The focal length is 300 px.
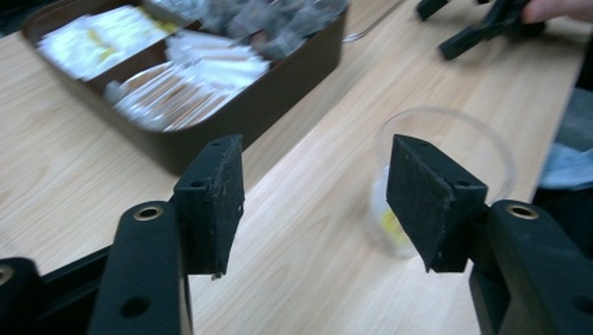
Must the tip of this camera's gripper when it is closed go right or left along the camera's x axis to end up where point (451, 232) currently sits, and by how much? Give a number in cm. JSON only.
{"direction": "right", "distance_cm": 3.1}

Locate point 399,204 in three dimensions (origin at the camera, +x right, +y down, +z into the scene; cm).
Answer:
(3.6, 1.3, 10.7)

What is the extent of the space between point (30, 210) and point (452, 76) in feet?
1.404

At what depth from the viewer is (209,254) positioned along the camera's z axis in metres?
0.082

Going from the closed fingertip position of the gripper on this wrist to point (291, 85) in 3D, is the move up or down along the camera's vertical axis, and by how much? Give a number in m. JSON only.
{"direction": "up", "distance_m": 0.079}

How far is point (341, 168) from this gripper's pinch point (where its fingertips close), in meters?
0.159

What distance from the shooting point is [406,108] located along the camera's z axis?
12.25 inches

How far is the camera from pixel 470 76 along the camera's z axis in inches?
13.41

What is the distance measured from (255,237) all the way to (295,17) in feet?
0.691

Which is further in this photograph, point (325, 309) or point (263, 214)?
point (263, 214)

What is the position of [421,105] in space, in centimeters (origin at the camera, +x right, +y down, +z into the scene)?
(12.9, -6.5, 31.3)

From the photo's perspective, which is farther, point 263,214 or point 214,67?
point 214,67

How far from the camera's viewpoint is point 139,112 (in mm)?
236

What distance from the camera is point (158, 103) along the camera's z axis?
0.241 metres

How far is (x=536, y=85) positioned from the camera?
33.0 cm

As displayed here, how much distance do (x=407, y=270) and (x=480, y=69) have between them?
26.3cm

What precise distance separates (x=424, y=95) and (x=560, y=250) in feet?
0.954

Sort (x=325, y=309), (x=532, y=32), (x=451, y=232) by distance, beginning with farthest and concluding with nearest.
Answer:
(x=532, y=32)
(x=325, y=309)
(x=451, y=232)

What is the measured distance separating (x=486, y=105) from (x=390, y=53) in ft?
0.398

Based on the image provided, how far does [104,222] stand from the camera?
240 mm

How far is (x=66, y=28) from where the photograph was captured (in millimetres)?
324

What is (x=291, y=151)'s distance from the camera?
27.9cm

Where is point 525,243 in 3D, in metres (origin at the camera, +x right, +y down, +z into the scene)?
(0.047, 0.016, 0.061)

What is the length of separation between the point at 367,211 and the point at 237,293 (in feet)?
0.381

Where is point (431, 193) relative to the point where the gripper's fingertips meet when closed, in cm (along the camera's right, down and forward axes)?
(2.8, 0.5, -2.7)

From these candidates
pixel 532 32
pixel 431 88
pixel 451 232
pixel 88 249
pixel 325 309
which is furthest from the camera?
pixel 532 32

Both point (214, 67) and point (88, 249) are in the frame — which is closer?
point (88, 249)
